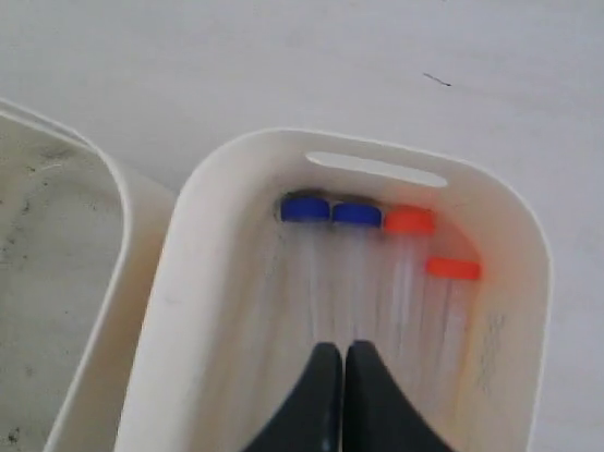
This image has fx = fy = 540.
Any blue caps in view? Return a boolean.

True

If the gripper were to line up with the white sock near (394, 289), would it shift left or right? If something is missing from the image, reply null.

null

